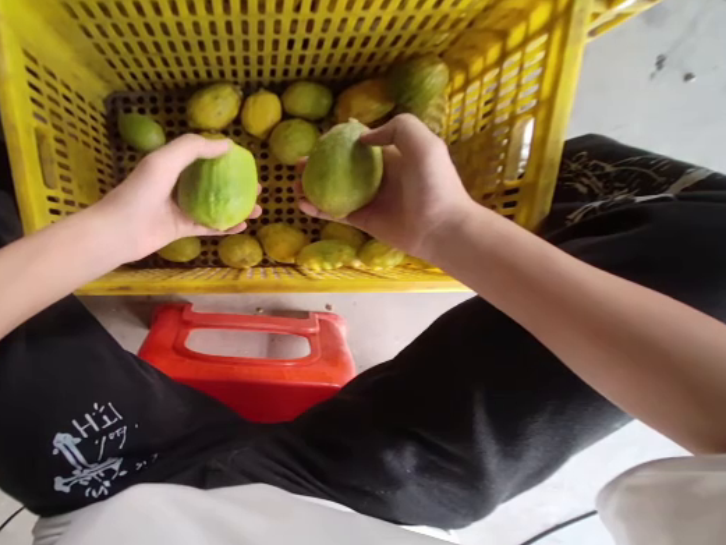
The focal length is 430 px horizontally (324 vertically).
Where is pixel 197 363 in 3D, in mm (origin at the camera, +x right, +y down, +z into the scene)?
(-175, 128, 429)

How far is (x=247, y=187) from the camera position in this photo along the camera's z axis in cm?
31.0

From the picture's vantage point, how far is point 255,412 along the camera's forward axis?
0.377 m

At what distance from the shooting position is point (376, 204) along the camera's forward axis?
335 mm

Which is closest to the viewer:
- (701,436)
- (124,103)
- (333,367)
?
(701,436)

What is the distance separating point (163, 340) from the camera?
1.620 ft

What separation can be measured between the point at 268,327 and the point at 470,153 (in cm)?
36.4

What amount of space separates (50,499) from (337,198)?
35.9 cm

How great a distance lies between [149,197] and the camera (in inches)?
9.99

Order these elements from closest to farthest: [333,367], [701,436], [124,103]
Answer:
[701,436] → [333,367] → [124,103]

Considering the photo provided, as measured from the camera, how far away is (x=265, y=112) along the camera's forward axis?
0.596 metres

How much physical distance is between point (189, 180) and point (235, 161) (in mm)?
34

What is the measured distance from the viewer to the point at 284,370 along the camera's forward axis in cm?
45.7

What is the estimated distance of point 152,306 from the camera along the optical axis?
663 mm

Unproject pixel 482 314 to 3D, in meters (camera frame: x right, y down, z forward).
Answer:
(0.080, 0.042, 0.337)

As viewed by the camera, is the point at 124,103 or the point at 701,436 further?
the point at 124,103

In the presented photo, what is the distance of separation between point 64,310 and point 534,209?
16.76 inches

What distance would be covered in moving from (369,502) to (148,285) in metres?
0.318

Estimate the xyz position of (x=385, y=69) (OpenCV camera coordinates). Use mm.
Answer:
(13, -307, 605)

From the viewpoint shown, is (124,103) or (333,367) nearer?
(333,367)

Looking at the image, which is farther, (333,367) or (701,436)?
(333,367)

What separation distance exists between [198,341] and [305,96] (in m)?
0.464

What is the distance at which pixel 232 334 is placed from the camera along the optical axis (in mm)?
675
